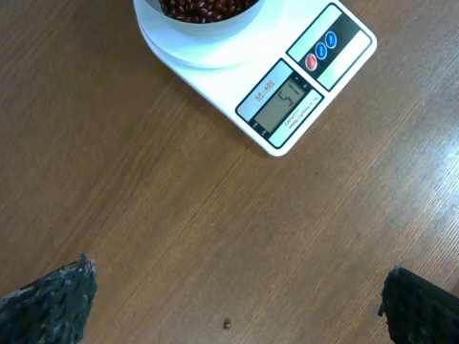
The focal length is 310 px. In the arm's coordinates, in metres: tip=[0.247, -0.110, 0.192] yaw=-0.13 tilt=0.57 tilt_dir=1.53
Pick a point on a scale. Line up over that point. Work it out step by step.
Scale: pixel (294, 84)
Where the gripper would land: (255, 231)
Offset right in the picture ≈ 0.037 m
Offset up in the picture ≈ 0.137 m
Picture right, in the arm's axes = (cos(yaw), sin(yaw)) = (cos(-0.13), sin(-0.13)) = (0.992, -0.130)
Picture up, in the arm's axes = (-sin(yaw), cos(yaw)) = (0.130, 0.992)
Move = offset right × picture right + offset up × picture up = 0.037 × (0.992, -0.130) + 0.137 × (0.130, 0.992) = (0.055, 0.131) m
Goal = tip + move = (0.247, -0.110) + (0.055, 0.131) = (0.302, 0.021) m
Length of the move = √(0.055² + 0.131²) = 0.142 m
Lined up to begin with (within 0.02 m)? 0.142 ≥ 0.02, so no
